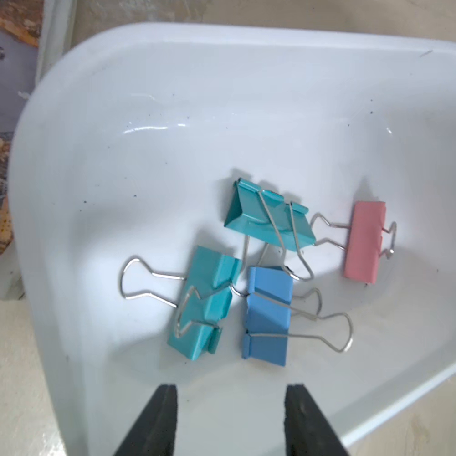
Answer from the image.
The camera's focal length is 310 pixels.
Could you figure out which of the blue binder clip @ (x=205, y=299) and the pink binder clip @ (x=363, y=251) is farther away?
Probably the pink binder clip.
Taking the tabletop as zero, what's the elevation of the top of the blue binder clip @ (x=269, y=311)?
Its top is 1.7 centimeters up.
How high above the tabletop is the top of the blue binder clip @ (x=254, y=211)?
It reaches 1.9 centimeters.
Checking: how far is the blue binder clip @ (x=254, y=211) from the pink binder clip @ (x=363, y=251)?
~9.1 centimeters
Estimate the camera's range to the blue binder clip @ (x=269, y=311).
Looks like 17.7 centimeters.
